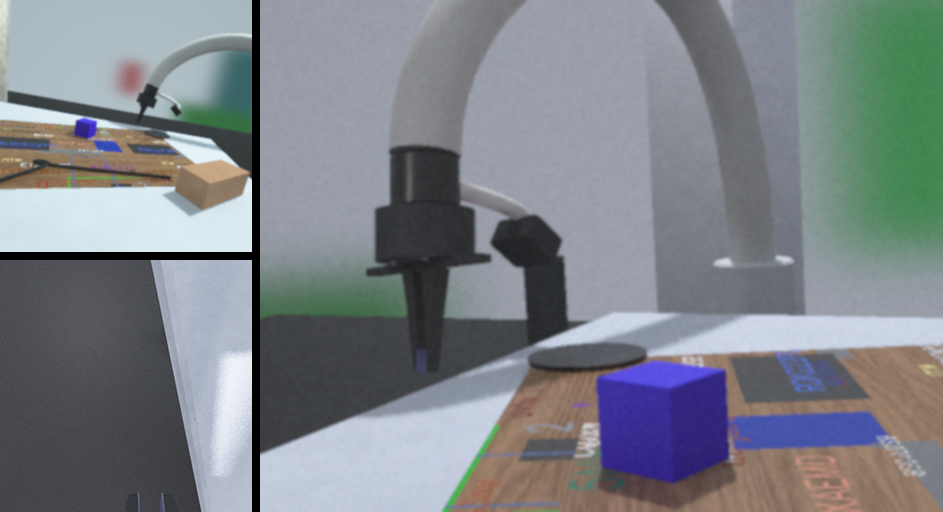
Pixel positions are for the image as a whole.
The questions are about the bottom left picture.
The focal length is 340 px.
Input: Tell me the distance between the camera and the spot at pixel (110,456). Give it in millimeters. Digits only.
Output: 1333
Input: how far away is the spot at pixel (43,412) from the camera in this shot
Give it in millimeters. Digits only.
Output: 1139
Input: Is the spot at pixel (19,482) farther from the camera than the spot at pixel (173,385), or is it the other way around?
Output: spot at pixel (19,482)
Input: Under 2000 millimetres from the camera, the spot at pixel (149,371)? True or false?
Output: True
